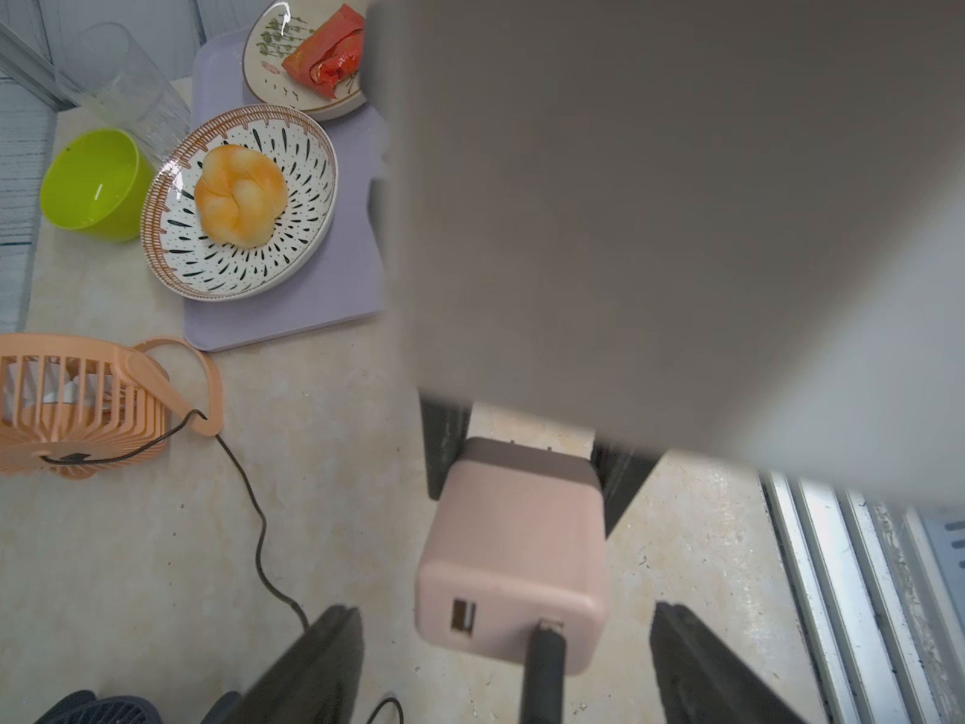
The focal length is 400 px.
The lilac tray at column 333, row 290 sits 35.0 centimeters from the gripper's fingertips.
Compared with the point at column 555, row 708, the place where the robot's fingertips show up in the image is higher.
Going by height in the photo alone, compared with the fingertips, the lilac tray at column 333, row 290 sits higher.
